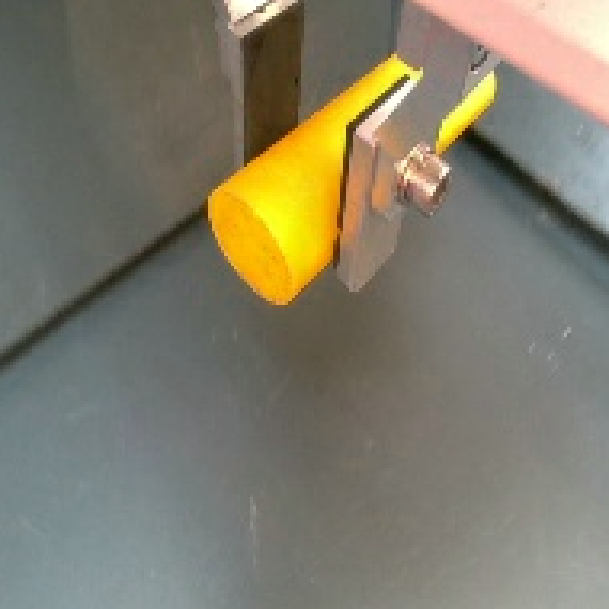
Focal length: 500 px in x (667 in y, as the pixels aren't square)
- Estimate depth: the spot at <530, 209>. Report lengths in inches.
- That's 9.6 inches.
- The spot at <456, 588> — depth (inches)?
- 6.3 inches.
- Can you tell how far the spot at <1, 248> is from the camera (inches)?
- 6.6 inches.
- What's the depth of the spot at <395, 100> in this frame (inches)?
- 4.7 inches, roughly.
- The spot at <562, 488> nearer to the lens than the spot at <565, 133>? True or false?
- True
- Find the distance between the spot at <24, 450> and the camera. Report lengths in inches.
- Maybe 6.4 inches.
